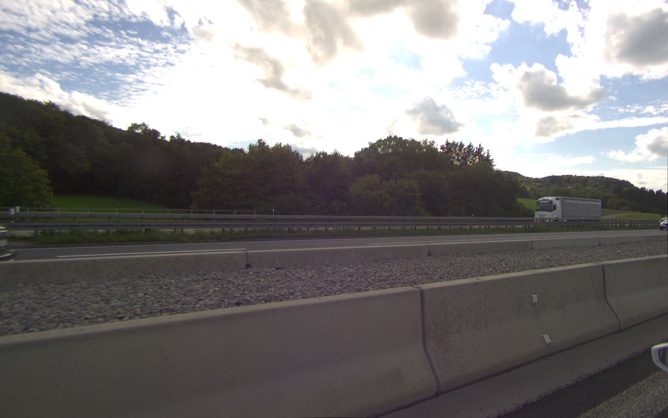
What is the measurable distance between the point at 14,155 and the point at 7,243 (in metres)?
35.7

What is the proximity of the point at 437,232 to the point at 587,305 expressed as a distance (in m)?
22.7

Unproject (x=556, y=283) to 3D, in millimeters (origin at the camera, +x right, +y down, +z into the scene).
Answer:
(2736, 856, 4258)

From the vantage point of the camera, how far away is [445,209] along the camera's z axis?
206 feet

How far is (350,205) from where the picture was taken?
4396 cm

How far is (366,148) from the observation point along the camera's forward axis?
72481 mm

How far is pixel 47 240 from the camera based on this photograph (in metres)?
5.41

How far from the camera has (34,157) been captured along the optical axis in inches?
1308

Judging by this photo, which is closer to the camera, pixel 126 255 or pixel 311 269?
pixel 126 255

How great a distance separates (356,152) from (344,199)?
30177 millimetres

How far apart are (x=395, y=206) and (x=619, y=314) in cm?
4400

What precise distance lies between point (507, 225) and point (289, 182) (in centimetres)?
2395

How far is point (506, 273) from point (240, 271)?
3770mm

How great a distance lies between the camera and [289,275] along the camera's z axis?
4.31 m

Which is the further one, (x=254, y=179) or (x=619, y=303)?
(x=254, y=179)

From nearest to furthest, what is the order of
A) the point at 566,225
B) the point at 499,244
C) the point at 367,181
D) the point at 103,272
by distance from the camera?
the point at 103,272 → the point at 499,244 → the point at 566,225 → the point at 367,181

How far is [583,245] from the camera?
8901 mm

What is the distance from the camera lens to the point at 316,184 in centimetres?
4430

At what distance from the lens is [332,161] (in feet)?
149

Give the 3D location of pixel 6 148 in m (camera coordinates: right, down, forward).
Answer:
(-29.61, -5.40, 30.74)

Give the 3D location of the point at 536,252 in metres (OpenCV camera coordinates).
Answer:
(4.28, 0.85, 7.33)

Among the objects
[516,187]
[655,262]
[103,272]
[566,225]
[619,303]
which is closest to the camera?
[103,272]

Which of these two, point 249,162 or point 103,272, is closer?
point 103,272
